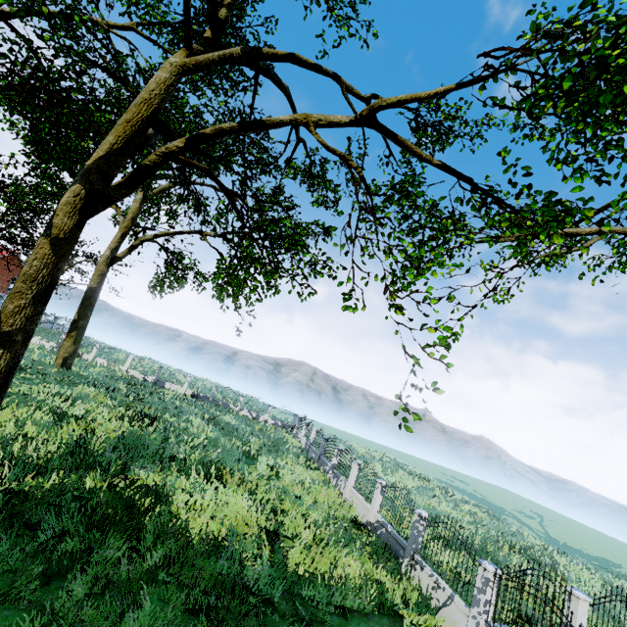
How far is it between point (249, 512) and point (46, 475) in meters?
6.14

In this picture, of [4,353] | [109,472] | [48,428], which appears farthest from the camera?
[48,428]

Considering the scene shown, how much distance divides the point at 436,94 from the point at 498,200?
2829 mm

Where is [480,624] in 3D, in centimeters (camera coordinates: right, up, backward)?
(433, -806, -812)

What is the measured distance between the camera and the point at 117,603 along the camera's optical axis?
5820mm

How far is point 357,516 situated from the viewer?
1443 centimetres

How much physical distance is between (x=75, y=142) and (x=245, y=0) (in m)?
10.4

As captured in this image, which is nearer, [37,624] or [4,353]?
[37,624]

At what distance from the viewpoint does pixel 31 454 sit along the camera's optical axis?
9.09 metres

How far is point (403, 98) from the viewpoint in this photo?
7441 millimetres

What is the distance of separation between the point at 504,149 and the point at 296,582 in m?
12.3

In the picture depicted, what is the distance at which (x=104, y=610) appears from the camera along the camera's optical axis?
18.3 feet

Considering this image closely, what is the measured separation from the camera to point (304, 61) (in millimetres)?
12281

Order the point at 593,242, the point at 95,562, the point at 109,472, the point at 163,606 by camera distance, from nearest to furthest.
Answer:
the point at 163,606 < the point at 95,562 < the point at 109,472 < the point at 593,242

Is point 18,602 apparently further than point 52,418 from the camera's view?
No

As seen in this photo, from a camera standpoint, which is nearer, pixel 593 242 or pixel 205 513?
pixel 205 513

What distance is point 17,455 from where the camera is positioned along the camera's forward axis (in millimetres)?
9125

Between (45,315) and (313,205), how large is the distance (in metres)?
51.9

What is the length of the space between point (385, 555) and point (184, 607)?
8.72 metres

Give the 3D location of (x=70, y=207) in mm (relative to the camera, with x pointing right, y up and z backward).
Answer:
(-6437, 2811, -8289)

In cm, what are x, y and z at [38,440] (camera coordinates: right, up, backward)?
(-894, -413, -1020)

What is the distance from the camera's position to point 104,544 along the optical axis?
7336 millimetres

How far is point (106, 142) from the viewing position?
8.63m
